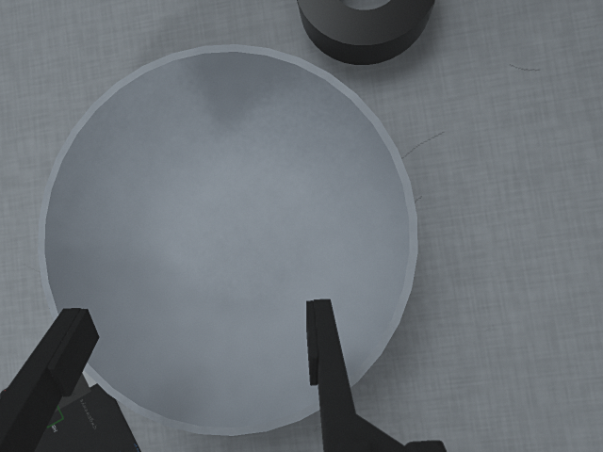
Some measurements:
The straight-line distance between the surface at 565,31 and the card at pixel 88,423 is 28.9 centimeters.
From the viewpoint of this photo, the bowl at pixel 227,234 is 19.0 centimeters away.
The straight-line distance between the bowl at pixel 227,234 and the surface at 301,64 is 8.3 centimeters.
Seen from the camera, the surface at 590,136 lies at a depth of 17.7 centimeters.
